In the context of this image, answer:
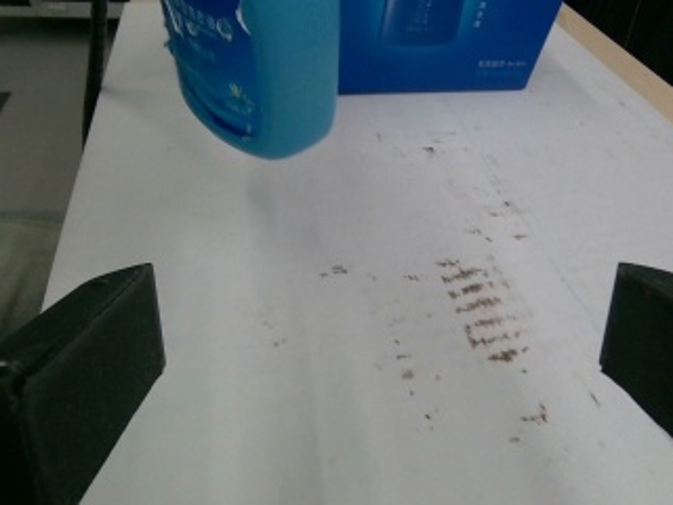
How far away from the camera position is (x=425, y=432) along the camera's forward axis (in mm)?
213

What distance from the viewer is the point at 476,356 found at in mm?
242

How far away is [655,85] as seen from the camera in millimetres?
463

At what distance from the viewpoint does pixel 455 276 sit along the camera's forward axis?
277 millimetres

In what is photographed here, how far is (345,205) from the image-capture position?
0.312 m

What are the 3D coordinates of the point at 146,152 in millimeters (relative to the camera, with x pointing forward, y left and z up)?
(335, 139, 73)

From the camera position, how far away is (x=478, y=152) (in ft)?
1.189

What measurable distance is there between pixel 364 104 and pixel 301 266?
19.0 cm

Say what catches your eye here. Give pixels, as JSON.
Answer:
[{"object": "bottle", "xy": [257, 72]}]

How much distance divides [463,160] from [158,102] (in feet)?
0.828

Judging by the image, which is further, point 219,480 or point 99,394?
point 219,480

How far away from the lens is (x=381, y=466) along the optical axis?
20.3cm

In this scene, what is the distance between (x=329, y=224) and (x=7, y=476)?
0.817 feet

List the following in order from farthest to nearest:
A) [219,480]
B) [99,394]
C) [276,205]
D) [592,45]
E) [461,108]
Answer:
[592,45] > [461,108] > [276,205] > [219,480] > [99,394]

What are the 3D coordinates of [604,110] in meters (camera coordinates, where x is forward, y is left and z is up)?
(0.421, -0.250, 0.132)

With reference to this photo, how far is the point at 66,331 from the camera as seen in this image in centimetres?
6.8

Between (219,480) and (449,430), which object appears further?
(449,430)
